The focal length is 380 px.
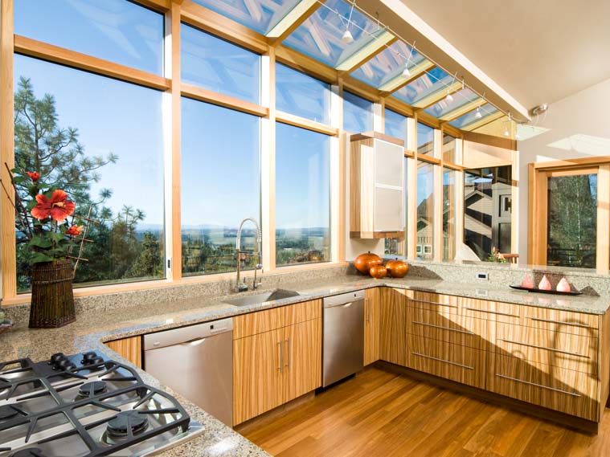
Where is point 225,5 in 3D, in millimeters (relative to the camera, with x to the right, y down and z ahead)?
(-612, -1716, 2902)

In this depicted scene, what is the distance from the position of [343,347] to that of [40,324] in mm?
2159

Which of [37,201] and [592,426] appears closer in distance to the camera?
[37,201]

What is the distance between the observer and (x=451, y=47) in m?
3.64

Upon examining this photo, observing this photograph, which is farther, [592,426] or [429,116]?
[429,116]

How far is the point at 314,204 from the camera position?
3976 mm

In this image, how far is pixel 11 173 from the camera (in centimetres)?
201

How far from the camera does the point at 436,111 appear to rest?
5444 mm

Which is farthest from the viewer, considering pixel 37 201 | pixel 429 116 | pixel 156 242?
pixel 429 116

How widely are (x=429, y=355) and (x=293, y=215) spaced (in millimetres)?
1773

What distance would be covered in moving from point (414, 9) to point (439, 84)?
5.90 ft

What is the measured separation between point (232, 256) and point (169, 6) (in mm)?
1925

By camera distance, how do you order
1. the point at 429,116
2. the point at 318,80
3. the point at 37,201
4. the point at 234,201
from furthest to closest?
the point at 429,116
the point at 318,80
the point at 234,201
the point at 37,201

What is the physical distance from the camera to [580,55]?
14.5 feet

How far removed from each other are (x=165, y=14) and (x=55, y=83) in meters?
0.97

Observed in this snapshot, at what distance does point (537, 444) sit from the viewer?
2.41 meters

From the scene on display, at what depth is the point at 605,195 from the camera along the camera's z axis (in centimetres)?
538

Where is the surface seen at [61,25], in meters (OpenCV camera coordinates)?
(-1.48, -1.23, 2.28)

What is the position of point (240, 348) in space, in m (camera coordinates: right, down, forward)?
(-0.41, 0.76, 2.39)

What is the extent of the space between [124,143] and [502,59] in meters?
3.84

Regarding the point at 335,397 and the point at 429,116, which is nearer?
the point at 335,397

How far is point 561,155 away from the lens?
5.72m

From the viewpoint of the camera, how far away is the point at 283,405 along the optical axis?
2759 millimetres
